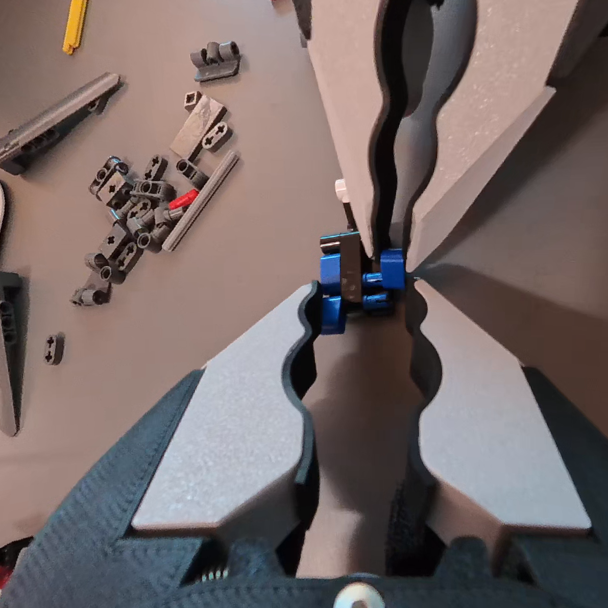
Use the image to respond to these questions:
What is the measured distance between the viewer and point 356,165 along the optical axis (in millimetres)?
119

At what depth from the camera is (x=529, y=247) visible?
13.3cm

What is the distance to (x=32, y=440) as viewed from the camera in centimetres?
22.4

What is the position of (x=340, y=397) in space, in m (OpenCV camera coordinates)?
(0.016, 0.036, 0.154)

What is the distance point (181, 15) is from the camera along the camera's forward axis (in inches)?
9.53

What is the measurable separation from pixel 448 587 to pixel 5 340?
0.838 ft

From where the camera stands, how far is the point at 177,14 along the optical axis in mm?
244

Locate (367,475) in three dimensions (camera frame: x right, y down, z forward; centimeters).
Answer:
(2.5, 6.2, 14.3)

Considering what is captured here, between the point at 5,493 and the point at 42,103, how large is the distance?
22.3cm

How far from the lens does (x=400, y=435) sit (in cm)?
14.0

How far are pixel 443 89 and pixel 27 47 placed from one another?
10.94 inches

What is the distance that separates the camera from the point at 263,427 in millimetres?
79

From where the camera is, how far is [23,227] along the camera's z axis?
264 mm

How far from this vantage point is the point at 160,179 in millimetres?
223

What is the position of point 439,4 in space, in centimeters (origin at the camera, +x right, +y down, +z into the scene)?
(4.2, -9.0, 12.4)
